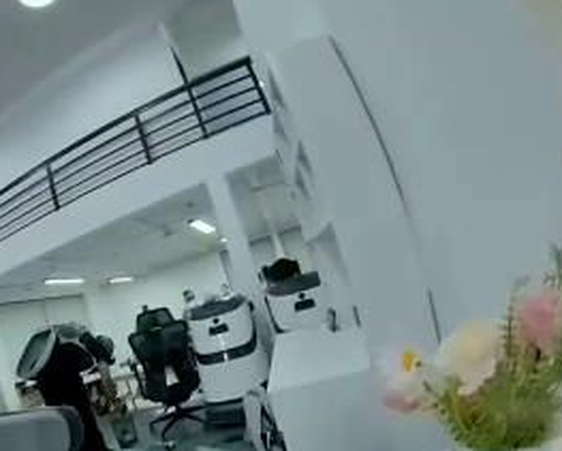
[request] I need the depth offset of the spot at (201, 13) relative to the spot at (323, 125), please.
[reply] 3.03 metres.
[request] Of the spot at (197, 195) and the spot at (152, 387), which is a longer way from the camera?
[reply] The spot at (197, 195).
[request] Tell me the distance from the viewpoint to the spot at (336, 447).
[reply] 1.02 metres.
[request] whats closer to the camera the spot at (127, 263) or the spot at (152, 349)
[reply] The spot at (152, 349).
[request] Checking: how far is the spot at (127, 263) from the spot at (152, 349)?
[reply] 2.57 metres.
